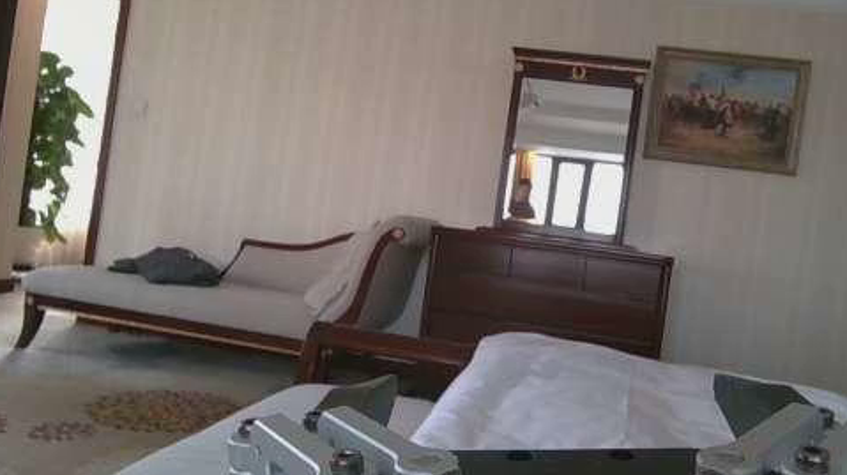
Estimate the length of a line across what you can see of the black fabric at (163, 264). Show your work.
Physical size ≈ 53.5 cm
Edges: (114, 262), (215, 268)
Apparent size = √((215 - 114)² + (268 - 262)²) = 101 px
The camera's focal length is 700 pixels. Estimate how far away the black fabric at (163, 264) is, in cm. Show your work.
Depth = focal length × physical size / apparent size = 700 × 53.5 / 101 = 370.8 cm
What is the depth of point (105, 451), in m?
2.25
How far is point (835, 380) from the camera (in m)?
3.53
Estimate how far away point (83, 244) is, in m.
4.34
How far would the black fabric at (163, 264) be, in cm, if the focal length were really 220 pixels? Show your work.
Depth = focal length × physical size / apparent size = 220 × 53.5 / 101 = 116.5 cm
